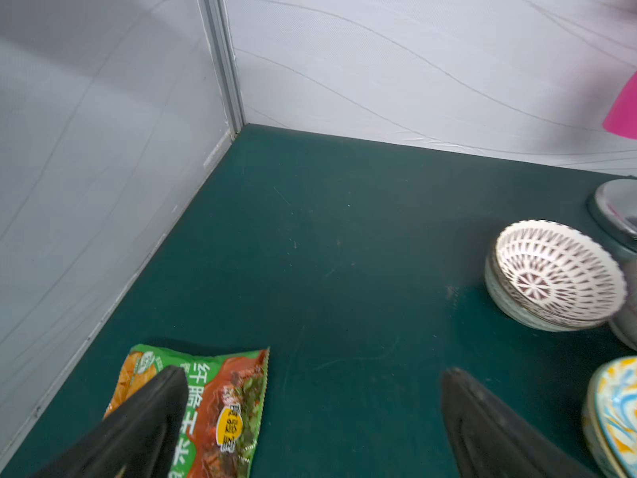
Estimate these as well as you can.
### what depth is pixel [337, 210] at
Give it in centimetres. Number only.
42.3

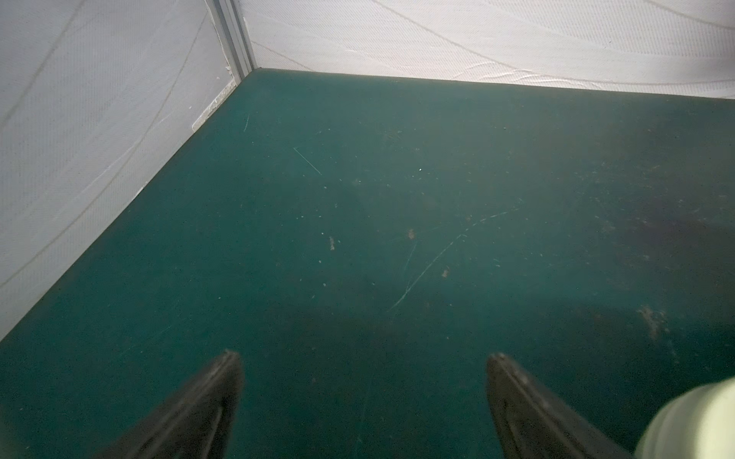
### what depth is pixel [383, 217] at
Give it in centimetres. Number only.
21.3

